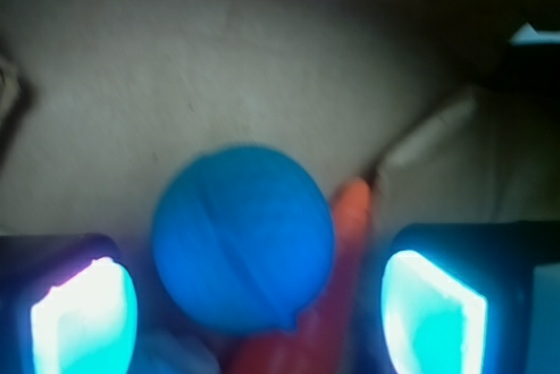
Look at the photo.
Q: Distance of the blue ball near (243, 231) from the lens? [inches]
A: Around 2.5 in.
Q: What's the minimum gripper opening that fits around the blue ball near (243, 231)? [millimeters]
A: Around 36 mm.
